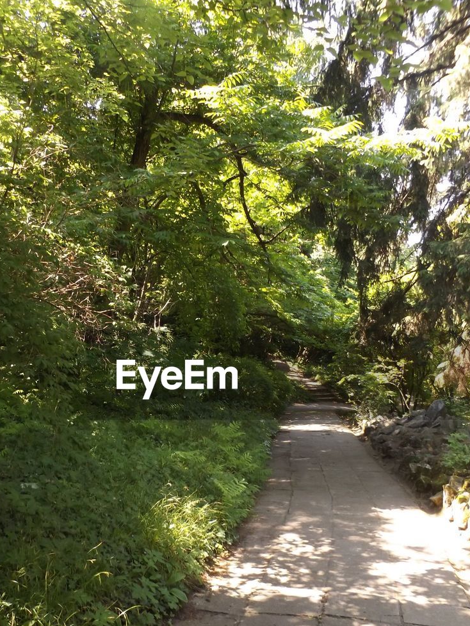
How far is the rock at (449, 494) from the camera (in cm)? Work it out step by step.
Edge pixels: (448, 483), (447, 508)
Actual span ≈ 29.2 cm
Span in the image = √((448 - 447)² + (508 - 483)²) = 25 px
Focal length ≈ 580 px
Depth = focal length × actual span / span in the image = 580 × 29.2 / 25 = 677.4 cm
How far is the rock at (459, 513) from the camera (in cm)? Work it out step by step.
Edge pixels: (458, 501), (461, 530)
Actual span ≈ 31.7 cm
Span in the image = √((461 - 458)² + (530 - 501)²) = 29 px
Depth = focal length × actual span / span in the image = 580 × 31.7 / 29 = 634.0 cm
